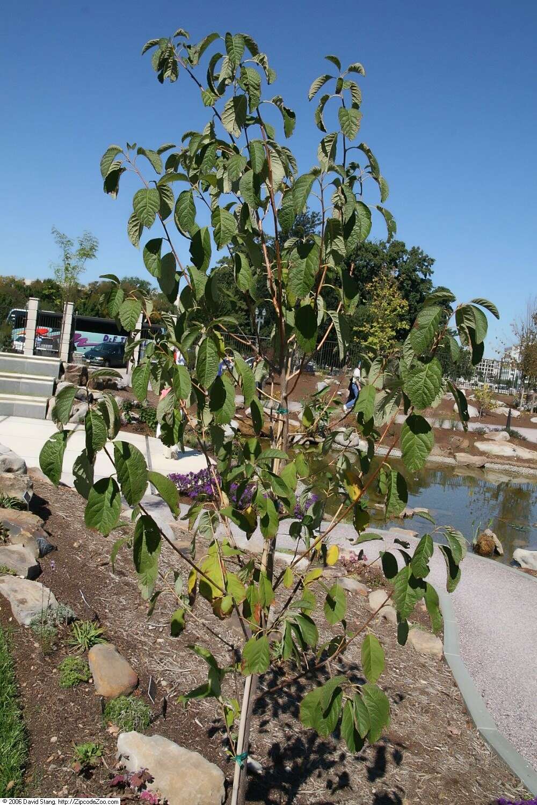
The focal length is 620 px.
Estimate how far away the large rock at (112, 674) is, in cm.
336.1
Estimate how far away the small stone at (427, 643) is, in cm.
493.4
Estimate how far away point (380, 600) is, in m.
5.508
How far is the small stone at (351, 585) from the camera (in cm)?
576.2
